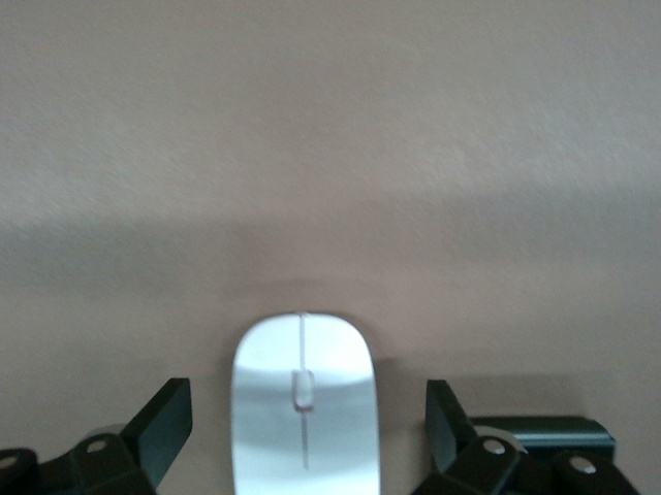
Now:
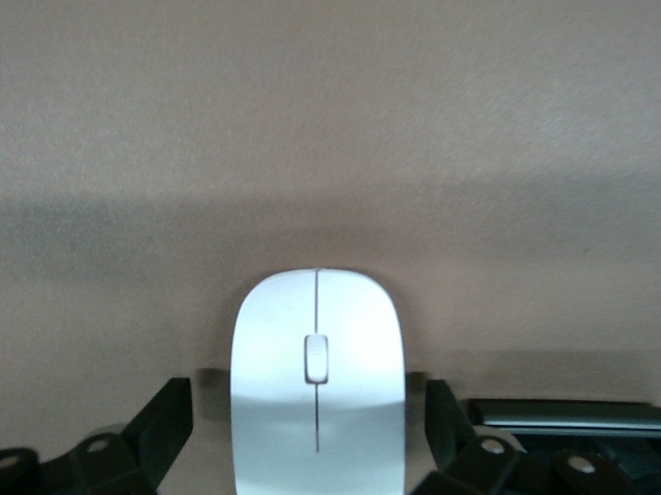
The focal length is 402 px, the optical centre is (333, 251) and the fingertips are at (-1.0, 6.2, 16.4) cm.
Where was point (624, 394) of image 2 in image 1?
[562, 410]
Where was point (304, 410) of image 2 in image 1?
[294, 433]
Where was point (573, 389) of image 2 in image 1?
[520, 407]
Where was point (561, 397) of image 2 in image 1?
[510, 414]
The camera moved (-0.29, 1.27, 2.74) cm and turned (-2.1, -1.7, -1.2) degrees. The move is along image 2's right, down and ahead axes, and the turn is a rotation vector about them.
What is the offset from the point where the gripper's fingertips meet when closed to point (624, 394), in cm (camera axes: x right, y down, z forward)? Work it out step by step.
Match in image 1: (562, 410)
Lens distortion: small
With the camera's turn undone = (562, 410) rotated by (2.1, 1.7, 1.2) degrees = (571, 401)
Parallax in x = 571 - 624 = -53 px
Pixels from centre = 571 - 333 = 238 px
Depth = (focal length * move right - pixels from centre * move ahead) / parallax = (402 * (-0.29) - 238 * 2.74) / (-53) = (-116.58 - 652.12) / (-53) = -768.7 / (-53) = 14.5 cm
Right of the camera = (x - centre x) * depth / focal length = (624 - 333) * 14.5 / 402 = 10.5 cm
Down from the camera = (y - centre y) * depth / focal length = (394 - 251) * 14.5 / 402 = 5.2 cm
From the fingertips = (right, down, depth) - fingertips = (10.5, 5.2, 14.5) - (-1.0, 6.2, 16.4) = (11.5, -1.0, -1.9) cm
Between the fingers? no
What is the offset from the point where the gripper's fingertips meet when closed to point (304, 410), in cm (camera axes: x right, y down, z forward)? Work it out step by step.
Match in image 1: (294, 433)
Lens distortion: small
With the camera's turn undone = (294, 433) rotated by (2.1, 1.7, 1.2) degrees = (303, 414)
Parallax in y = 414 - 410 = 4 px, too small to triangulate
Estimated depth ~ 12.3 cm
Right of the camera = (x - centre x) * depth / focal length = (304 - 333) * 12.3 / 402 = -0.9 cm
Down from the camera = (y - centre y) * depth / focal length = (410 - 251) * 12.3 / 402 = 4.9 cm
From the fingertips = (right, down, depth) - fingertips = (-0.9, 4.9, 12.3) - (-1.0, 6.2, 16.4) = (0.1, -1.3, -4.1) cm
Between the fingers? maybe
